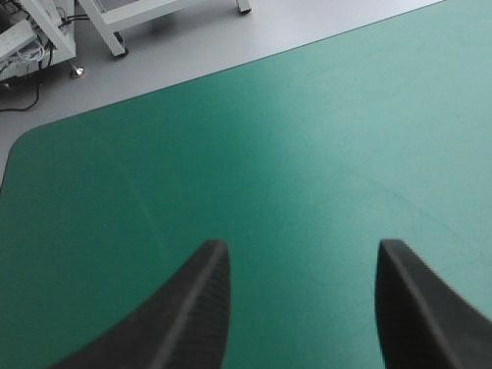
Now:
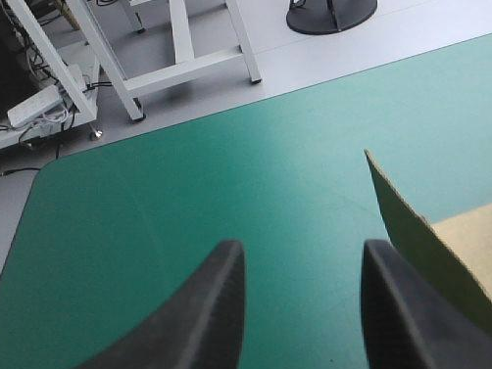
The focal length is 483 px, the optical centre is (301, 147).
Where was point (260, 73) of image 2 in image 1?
[249, 3]
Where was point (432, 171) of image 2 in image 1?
[474, 149]
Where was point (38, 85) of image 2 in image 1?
[8, 20]
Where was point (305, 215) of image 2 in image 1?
[327, 203]
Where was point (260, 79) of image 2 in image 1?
[249, 9]
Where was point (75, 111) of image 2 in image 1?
[52, 48]
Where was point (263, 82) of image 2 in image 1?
[253, 13]
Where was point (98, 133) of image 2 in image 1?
[79, 70]
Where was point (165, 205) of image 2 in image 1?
[164, 188]
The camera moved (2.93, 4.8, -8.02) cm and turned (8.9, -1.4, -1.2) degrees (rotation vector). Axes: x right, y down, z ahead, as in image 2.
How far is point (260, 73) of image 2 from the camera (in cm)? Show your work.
Match in image 1: (249, 3)
Lens distortion: small
With the camera's turn undone = (249, 3) rotated by (-8.9, 1.4, 1.2) degrees = (265, 81)
Parallax in y = 81 - 73 = 8 px, too small to triangulate
Depth: about 226.1 cm
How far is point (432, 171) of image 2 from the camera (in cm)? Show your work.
Match in image 1: (474, 149)
Lens distortion: small
With the camera's turn undone = (474, 149) rotated by (-8.9, 1.4, 1.2) degrees = (489, 229)
Parallax in y = 229 - 171 = 58 px
Pixels from centre = 229 - 147 = 82 px
Depth = (focal length * move down - pixels from centre * move ahead) / parallax = (483 * 4.8 - 82 * (-8.02)) / 58 = (2318.4 - (-657.64)) / 58 = 2976.04 / 58 = 51.3 cm
